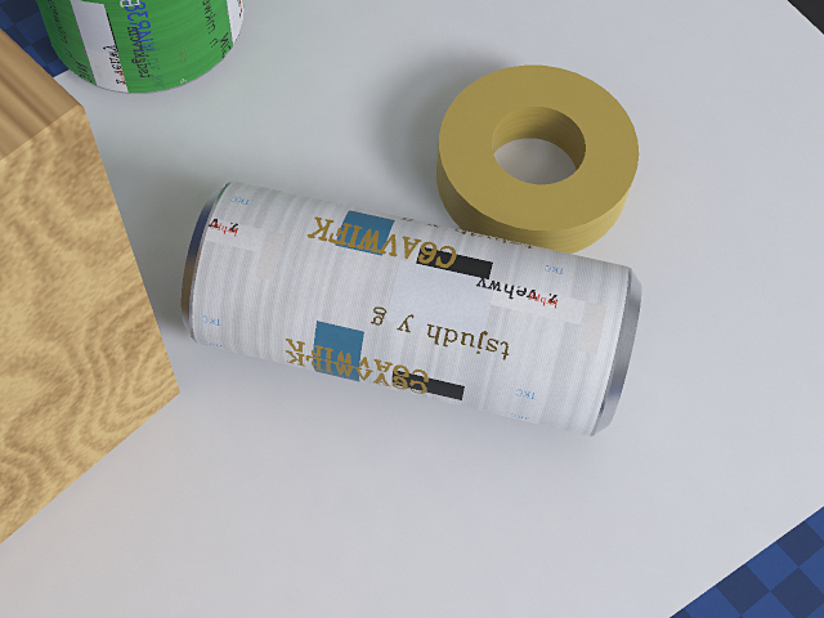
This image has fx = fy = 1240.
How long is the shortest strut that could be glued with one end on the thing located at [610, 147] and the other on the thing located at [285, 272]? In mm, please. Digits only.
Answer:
15
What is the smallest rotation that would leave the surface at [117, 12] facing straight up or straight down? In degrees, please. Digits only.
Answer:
90
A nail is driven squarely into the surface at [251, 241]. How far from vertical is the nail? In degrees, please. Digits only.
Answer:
8
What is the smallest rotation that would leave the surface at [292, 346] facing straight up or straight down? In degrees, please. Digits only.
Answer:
76
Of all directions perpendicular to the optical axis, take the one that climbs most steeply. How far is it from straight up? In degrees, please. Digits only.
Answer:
63
